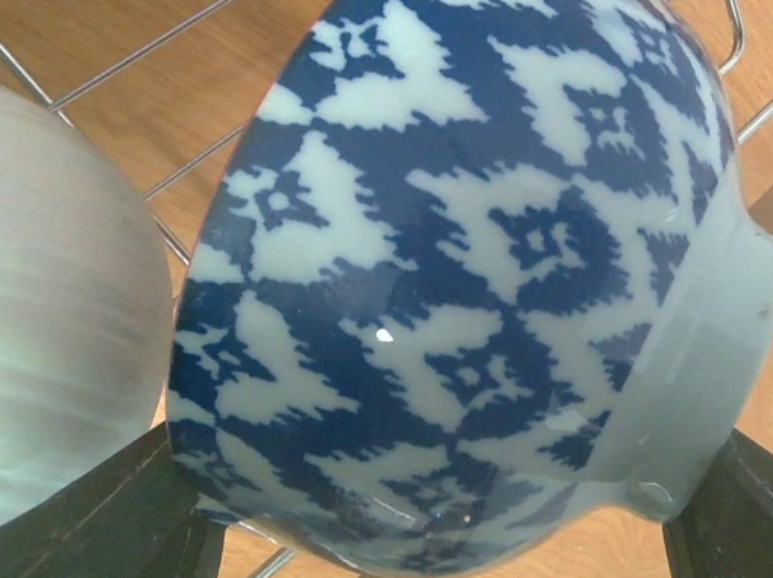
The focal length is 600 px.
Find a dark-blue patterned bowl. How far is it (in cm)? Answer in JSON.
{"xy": [460, 243], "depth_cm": 5.9}
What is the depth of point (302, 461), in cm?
6.6
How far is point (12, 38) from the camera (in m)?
0.167
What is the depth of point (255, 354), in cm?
6.2
